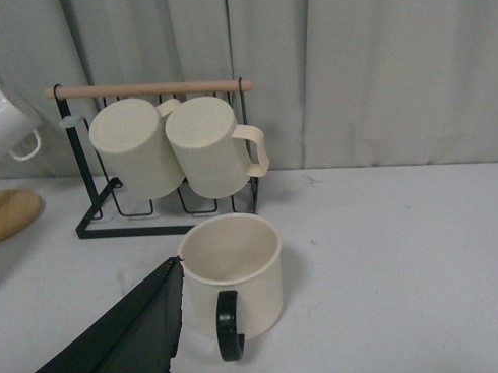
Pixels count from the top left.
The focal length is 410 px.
Tell me if the cup at (230, 254) is wider than 0.1 m.
no
How much length does the cup at (230, 254) have in meters? Number only.
0.119
